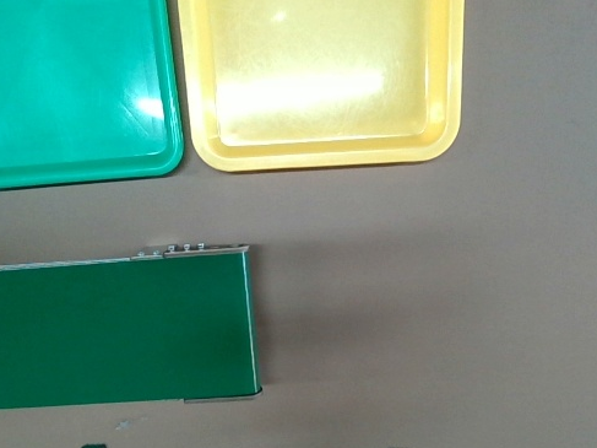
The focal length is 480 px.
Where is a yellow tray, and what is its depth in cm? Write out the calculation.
Position in the image: (303, 76)
Edge pixels: (186, 81), (460, 81)
Size in the image = 460 - 186 = 274 px
True size ≈ 26.4 cm
Distance = focal length × true size / size in the image = 480 × 26.4 / 274 = 46.2 cm
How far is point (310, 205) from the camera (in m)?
0.513
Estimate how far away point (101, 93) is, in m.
0.485
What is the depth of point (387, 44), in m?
0.470
